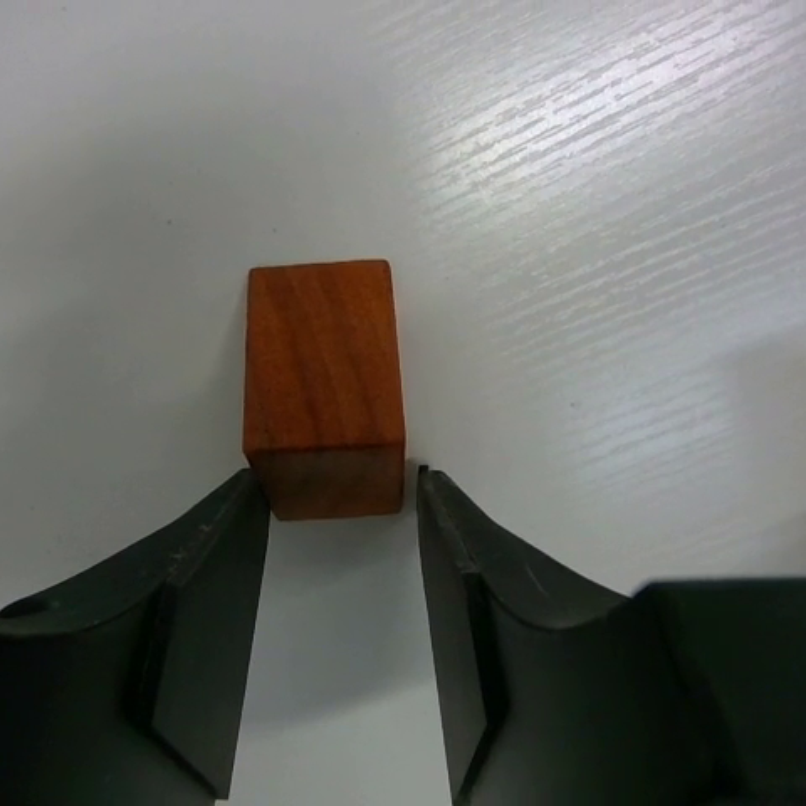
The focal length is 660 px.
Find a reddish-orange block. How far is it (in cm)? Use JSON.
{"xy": [323, 398], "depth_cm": 12.4}
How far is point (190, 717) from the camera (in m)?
0.08
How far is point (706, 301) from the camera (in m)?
0.14
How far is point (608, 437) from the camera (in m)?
0.15
